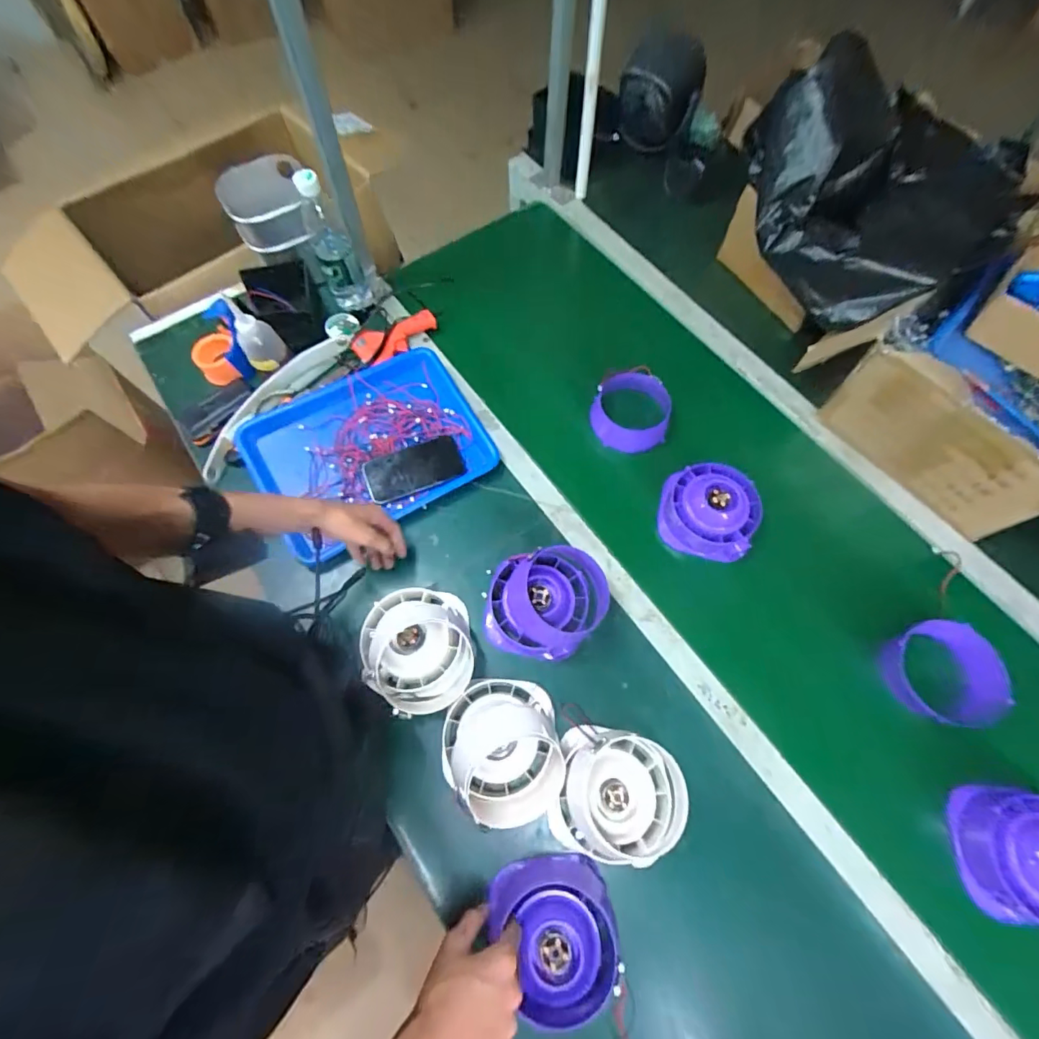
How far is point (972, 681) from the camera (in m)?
0.590
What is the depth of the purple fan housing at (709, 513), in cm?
73.0
